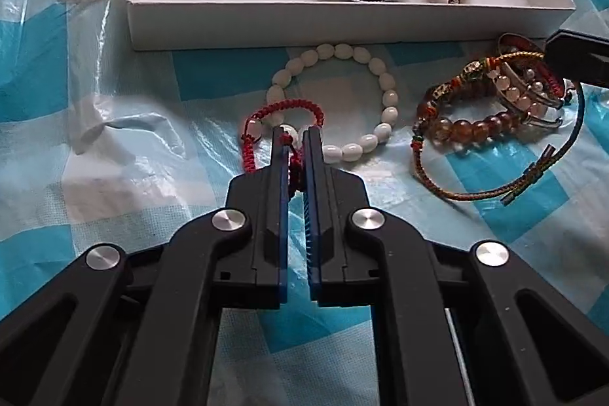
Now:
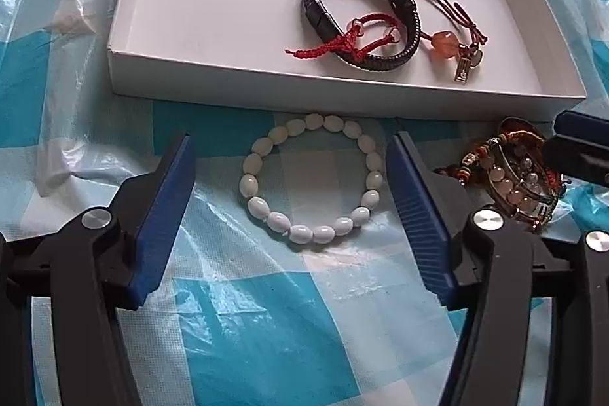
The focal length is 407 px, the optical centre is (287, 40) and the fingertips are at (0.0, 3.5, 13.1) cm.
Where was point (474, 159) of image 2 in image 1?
[477, 68]
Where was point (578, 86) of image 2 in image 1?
[566, 0]
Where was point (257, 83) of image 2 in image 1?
[269, 16]
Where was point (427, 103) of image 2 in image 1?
[428, 24]
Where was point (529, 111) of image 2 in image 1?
[524, 27]
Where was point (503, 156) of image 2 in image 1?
[507, 65]
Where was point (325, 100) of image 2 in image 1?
[334, 27]
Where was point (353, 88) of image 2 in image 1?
[358, 12]
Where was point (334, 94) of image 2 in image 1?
[341, 20]
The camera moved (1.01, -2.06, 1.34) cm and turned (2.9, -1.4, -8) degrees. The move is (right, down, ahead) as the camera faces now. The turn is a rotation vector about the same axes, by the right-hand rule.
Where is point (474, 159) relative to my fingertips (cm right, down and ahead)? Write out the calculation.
Same point in image 1: (477, 68)
Lens distortion: too large to triangulate
Depth ≈ 19.6 cm
Right of the camera ≈ 10.1 cm
Down from the camera ≈ 6.4 cm
From the fingertips = (right, down, depth) − fingertips = (10.1, 6.4, 19.6) − (0.0, 3.5, 13.1) = (10.1, 2.9, 6.5) cm
Would the fingertips close on that exact spot? no
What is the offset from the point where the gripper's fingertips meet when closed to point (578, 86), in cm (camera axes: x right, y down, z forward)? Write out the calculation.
Same point in image 1: (566, 0)
Lens distortion: too large to triangulate
Depth ≈ 23.6 cm
Right of the camera ≈ 20.9 cm
Down from the camera ≈ 3.3 cm
From the fingertips = (right, down, depth) − fingertips = (20.9, 3.3, 23.6) − (0.0, 3.5, 13.1) = (20.9, -0.2, 10.5) cm
Would the fingertips close on that exact spot? no
